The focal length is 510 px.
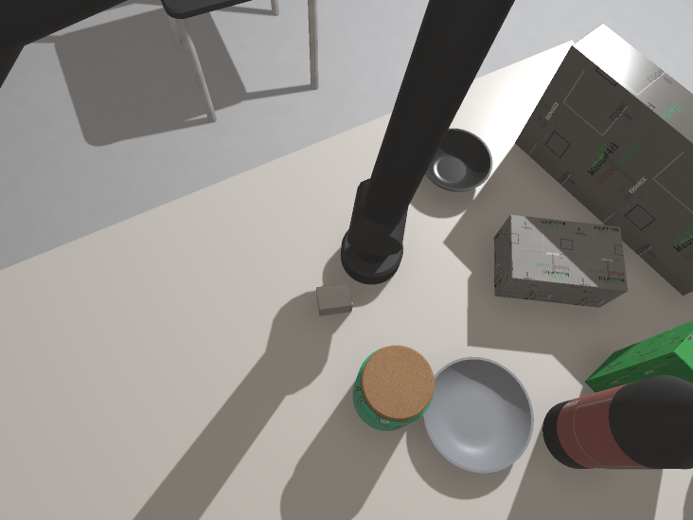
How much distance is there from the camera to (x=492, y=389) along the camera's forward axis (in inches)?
23.68

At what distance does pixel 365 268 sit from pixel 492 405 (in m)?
0.223

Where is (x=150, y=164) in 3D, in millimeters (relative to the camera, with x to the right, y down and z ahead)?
(-644, -314, 1683)

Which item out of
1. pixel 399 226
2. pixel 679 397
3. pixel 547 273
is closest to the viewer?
pixel 679 397

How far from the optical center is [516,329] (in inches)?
25.08

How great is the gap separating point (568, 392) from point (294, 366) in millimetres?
334

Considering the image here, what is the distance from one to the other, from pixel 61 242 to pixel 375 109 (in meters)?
1.113

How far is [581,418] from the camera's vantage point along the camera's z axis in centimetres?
50.2

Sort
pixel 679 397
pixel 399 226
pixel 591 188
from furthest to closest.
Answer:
1. pixel 591 188
2. pixel 399 226
3. pixel 679 397

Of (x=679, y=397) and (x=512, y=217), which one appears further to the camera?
(x=512, y=217)

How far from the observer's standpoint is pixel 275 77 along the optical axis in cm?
184.2

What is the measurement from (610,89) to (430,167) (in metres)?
0.241

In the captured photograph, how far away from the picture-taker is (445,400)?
1.953 feet

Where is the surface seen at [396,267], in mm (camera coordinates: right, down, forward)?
(62, 9, 629)

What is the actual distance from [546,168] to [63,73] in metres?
1.756

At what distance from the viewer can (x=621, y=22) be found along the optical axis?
2025 mm

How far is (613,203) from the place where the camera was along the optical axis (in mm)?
662

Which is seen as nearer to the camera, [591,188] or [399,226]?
[399,226]

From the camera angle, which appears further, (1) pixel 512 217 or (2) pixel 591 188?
(2) pixel 591 188

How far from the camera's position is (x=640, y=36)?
2.000 metres

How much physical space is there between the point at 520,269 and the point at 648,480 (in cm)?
28.4

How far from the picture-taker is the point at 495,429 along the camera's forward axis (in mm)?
585

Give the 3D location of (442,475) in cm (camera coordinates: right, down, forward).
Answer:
(10.9, 24.3, 56.8)
